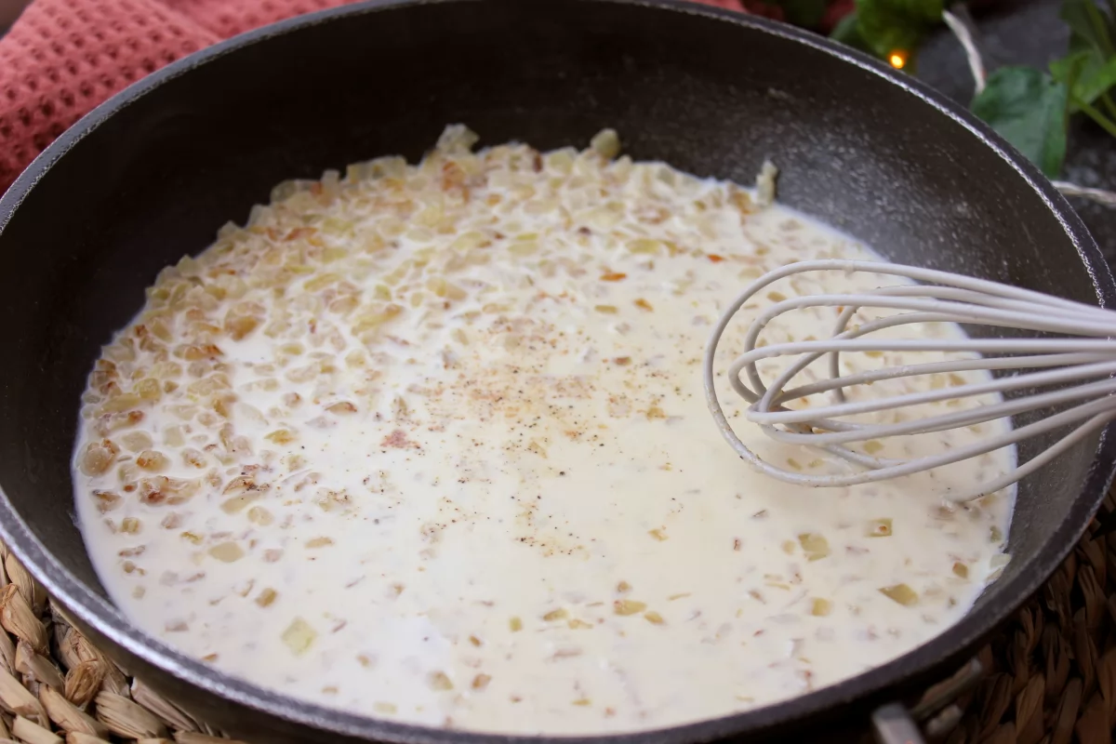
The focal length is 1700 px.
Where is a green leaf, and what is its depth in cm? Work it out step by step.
Position in the image: (1027, 113)
Edge pixels: (995, 71), (1061, 164)
Apparent size = sqrt((1061 - 995)^2 + (164 - 71)^2) = 114 px
Real size ≈ 3.5 cm
Depth = focal length * real size / apparent size = 1700 * 3.5 / 114 = 52.2 cm
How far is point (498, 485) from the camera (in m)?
0.435
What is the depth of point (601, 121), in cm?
54.5
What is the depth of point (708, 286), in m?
0.489
